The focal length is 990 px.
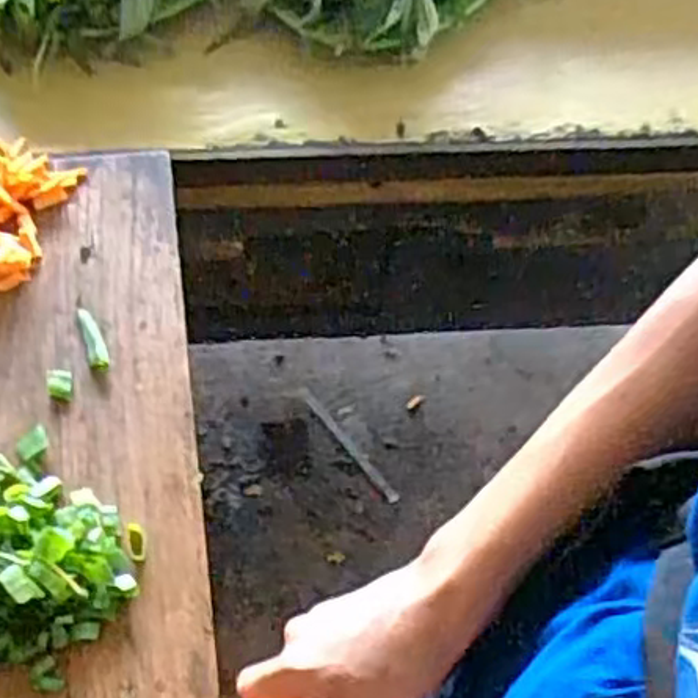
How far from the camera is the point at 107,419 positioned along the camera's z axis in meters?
0.597

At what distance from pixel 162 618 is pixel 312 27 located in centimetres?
44.9

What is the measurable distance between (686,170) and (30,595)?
60.3 centimetres

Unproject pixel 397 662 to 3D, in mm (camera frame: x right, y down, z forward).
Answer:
(22, 142, 441)

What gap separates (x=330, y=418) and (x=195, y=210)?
2.317 ft

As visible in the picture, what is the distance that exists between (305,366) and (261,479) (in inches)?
7.89

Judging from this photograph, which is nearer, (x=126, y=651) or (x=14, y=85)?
(x=126, y=651)

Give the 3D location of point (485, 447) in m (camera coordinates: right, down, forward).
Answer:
(0.196, 0.146, 1.461)

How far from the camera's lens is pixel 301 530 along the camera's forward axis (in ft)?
4.553

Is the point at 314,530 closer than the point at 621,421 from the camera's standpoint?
No

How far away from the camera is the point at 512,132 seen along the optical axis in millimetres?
771

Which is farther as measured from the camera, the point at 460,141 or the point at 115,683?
the point at 460,141

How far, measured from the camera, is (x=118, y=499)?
1.884ft

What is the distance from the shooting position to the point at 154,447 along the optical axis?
590 mm

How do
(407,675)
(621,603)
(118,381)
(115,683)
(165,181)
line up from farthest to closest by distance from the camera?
1. (165,181)
2. (118,381)
3. (115,683)
4. (407,675)
5. (621,603)

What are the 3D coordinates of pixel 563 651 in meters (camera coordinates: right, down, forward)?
(0.085, 0.120, 0.393)

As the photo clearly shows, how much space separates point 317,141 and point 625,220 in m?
0.297

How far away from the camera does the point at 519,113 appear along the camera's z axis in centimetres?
78.2

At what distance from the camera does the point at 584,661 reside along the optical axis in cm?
37.6

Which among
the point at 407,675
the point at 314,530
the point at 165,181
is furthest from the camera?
the point at 314,530

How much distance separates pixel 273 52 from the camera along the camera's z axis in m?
0.757

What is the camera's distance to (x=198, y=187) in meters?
0.754

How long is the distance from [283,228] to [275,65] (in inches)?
5.41
